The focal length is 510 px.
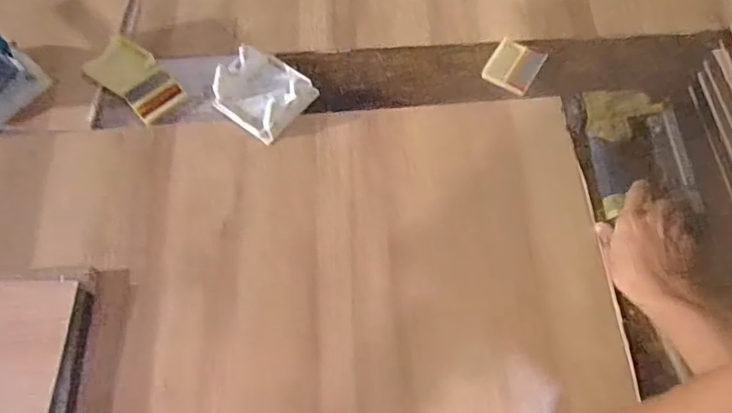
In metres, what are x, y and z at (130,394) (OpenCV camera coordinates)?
(-0.250, 0.200, 0.543)

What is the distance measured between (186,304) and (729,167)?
26.74 inches

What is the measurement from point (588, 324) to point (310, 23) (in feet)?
1.785

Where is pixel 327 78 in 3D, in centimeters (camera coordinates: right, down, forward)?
(-5.4, -18.1, 71.8)

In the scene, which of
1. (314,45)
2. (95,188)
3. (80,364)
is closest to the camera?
(80,364)

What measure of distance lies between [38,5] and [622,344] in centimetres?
87.7

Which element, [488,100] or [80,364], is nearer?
[80,364]

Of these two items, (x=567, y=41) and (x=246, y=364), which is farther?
(x=567, y=41)

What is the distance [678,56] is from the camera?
0.689 metres

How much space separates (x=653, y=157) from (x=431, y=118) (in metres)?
0.283

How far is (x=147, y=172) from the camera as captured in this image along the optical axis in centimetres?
65.4

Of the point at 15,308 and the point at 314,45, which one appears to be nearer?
the point at 15,308

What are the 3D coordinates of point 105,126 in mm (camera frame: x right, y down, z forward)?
(-346, -106, 677)

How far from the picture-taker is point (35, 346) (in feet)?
1.748

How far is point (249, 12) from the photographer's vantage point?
745mm

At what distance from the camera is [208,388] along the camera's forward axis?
55.8 centimetres

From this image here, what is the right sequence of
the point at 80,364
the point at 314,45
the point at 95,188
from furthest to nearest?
the point at 314,45
the point at 95,188
the point at 80,364

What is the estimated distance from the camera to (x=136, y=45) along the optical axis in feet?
2.357

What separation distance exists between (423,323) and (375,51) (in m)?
0.391

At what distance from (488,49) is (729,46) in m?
0.286

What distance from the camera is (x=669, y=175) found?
2.070 ft

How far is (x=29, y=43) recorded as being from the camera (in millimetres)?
682

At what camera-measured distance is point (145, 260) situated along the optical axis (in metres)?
0.609
